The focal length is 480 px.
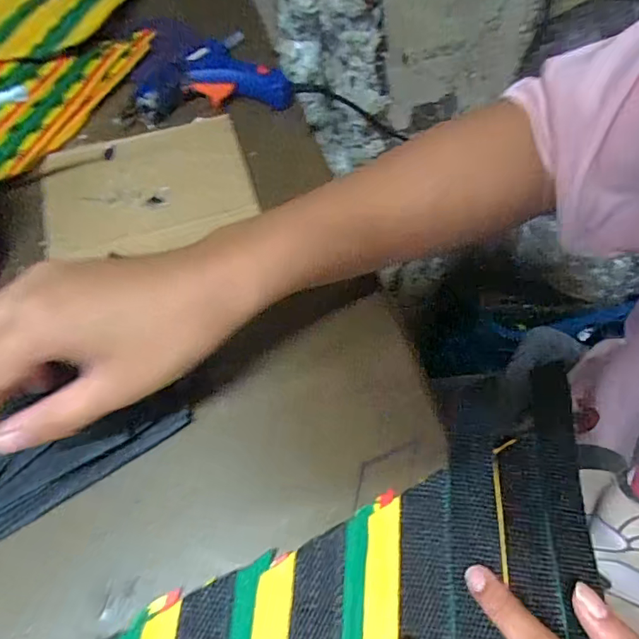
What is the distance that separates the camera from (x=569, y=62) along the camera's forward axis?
240mm

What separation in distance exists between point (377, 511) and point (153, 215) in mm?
258

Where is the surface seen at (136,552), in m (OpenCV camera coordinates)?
(-0.095, 0.121, 0.249)

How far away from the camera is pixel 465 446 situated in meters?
0.265

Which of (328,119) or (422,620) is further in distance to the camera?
(328,119)

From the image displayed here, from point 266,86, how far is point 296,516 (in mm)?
341

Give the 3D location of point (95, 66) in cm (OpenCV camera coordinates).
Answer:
(-20.6, -23.2, 44.0)

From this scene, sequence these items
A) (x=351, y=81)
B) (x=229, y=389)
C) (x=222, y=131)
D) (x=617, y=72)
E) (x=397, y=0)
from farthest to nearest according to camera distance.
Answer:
(x=351, y=81), (x=222, y=131), (x=397, y=0), (x=229, y=389), (x=617, y=72)

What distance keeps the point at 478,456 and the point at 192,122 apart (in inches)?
13.68

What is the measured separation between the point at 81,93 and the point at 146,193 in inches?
5.50

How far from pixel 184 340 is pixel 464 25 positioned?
35.1cm

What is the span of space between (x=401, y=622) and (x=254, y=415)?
0.422 feet

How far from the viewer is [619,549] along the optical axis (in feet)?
0.884

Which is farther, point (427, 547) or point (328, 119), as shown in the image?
point (328, 119)

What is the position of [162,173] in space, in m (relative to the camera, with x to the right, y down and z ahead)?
(-0.123, -0.115, 0.377)

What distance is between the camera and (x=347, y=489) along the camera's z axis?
0.258m

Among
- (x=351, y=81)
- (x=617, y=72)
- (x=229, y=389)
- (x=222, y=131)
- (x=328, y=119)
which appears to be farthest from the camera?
(x=328, y=119)

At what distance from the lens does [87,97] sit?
1.382 ft

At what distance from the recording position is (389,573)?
23.6cm

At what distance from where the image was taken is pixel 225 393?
288 mm

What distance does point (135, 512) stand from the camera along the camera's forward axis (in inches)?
10.24

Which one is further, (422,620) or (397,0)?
(397,0)

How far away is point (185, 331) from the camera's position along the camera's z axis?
201 millimetres
